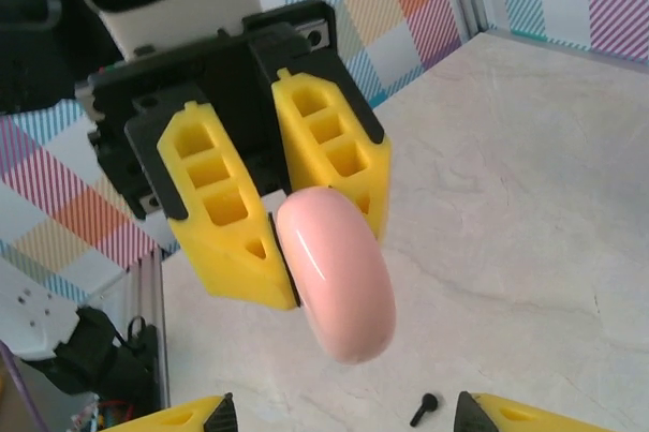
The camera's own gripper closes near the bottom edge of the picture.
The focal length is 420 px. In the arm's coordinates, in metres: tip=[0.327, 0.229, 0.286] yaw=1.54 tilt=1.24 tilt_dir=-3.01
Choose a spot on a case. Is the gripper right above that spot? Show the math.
Case: pixel (338, 284)
Where the gripper would land: below the image
Error right in the image ≈ 0.007 m
Error up in the image ≈ 0.021 m
Image right, in the arm's axes = (cos(yaw), sin(yaw)) = (cos(1.54), sin(1.54)) = (0.031, 1.000)
Image up, in the arm's axes = (-sin(yaw), cos(yaw)) = (-1.000, 0.031)
Move = error right × image right + error up × image up = 0.007 × (0.031, 1.000) + 0.021 × (-1.000, 0.031) = (-0.021, 0.008) m
New position = tip + move = (0.327, 0.229) + (-0.021, 0.008) = (0.306, 0.237) m
Distance to move = √((-0.021)² + 0.008²) = 0.022 m
Lined up (within 0.02 m)? 0.022 ≥ 0.02, so no
